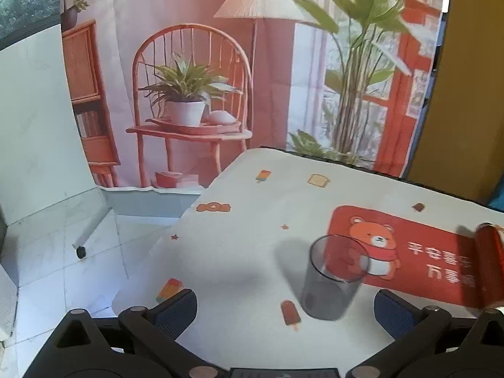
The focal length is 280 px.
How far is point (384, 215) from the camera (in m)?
0.486
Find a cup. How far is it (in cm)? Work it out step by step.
Location: (339, 260)
Opposite edges: (306, 272), (361, 283)
Apparent size = sqrt((361 - 306)^2 + (283 - 272)^2) = 56 px
Actual size ≈ 5.8 cm
Depth = focal length * actual size / apparent size = 280 * 5.8 / 56 = 29.0 cm
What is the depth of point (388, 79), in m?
0.622
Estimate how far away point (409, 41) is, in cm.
54.2
